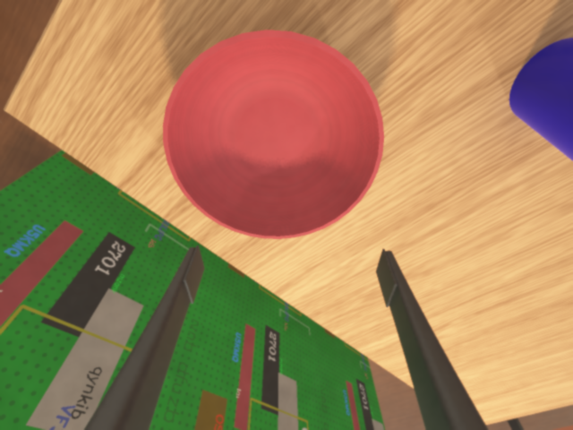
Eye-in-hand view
i need the depth for pixel (246, 50)
Report lengths in metres. 0.156
Estimate how far from the lens the bowl at (273, 134) is. Report lengths in metres. 0.209
depth of pixel (391, 72)
Report lengths in metres. 0.188
